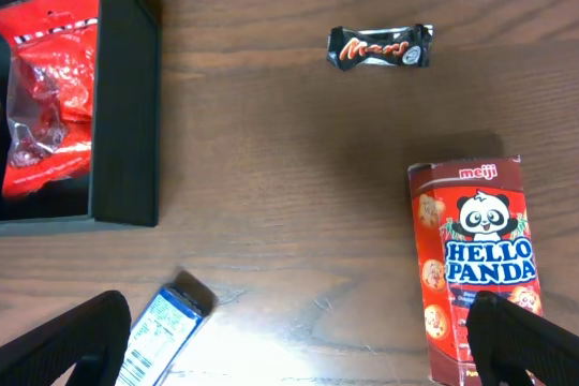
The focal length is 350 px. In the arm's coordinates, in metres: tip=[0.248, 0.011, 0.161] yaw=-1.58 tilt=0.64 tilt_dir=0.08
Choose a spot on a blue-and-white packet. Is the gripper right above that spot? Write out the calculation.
Blue-and-white packet: pixel (161, 327)
Spot straight below the gripper: (313, 283)
Offset right in the picture ≈ -0.106 m
Offset up in the picture ≈ -0.030 m
Picture right, in the arm's axes = (cos(yaw), sin(yaw)) = (cos(-1.58), sin(-1.58)) = (-0.009, -1.000)
Picture up, in the arm's axes = (-sin(yaw), cos(yaw)) = (1.000, -0.009)
Move = offset right × picture right + offset up × picture up = -0.106 × (-0.009, -1.000) + (-0.030) × (1.000, -0.009) = (-0.029, 0.106) m
New position = tip + move = (0.248, 0.011) + (-0.029, 0.106) = (0.219, 0.117) m
Distance to move = √((-0.029)² + 0.106²) = 0.110 m
Lined up (within 0.02 m)? 0.110 ≥ 0.02, so no
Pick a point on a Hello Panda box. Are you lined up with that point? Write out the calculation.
Hello Panda box: pixel (477, 268)
Spot straight below the gripper: (313, 283)
Offset right in the picture ≈ 0.105 m
Offset up in the picture ≈ 0.013 m
Picture right, in the arm's axes = (cos(yaw), sin(yaw)) = (cos(-1.58), sin(-1.58)) = (-0.009, -1.000)
Picture up, in the arm's axes = (-sin(yaw), cos(yaw)) = (1.000, -0.009)
Move = offset right × picture right + offset up × picture up = 0.105 × (-0.009, -1.000) + 0.013 × (1.000, -0.009) = (0.012, -0.105) m
New position = tip + move = (0.248, 0.011) + (0.012, -0.105) = (0.260, -0.094) m
Distance to move = √(0.012² + (-0.105)²) = 0.106 m
Lined up (within 0.02 m)? 0.106 ≥ 0.02, so no
